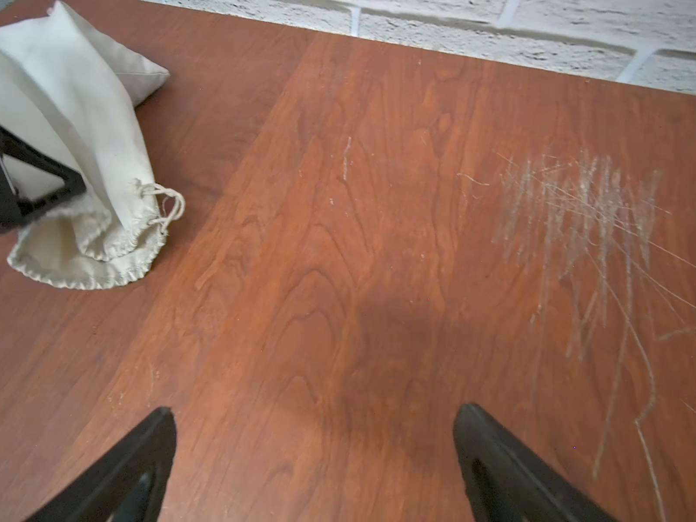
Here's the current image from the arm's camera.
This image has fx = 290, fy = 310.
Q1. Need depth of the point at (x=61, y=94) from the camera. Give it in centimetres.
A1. 23.1 cm

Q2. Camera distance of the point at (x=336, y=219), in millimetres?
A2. 257 mm

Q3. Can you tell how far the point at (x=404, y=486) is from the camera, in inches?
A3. 7.1 in

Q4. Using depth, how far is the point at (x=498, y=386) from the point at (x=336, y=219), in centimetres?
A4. 16.4 cm

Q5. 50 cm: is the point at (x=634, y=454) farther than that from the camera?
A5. nope

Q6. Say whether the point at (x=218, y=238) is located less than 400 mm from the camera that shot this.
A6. yep

